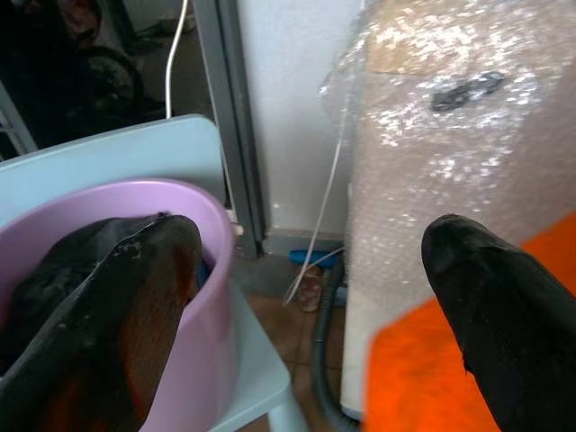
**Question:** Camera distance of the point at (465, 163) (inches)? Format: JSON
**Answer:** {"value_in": 11.6}

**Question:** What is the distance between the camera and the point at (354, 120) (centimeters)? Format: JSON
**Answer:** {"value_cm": 31.3}

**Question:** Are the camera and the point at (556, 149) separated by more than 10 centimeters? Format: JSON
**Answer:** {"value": true}

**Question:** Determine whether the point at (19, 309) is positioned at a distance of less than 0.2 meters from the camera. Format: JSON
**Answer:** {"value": false}

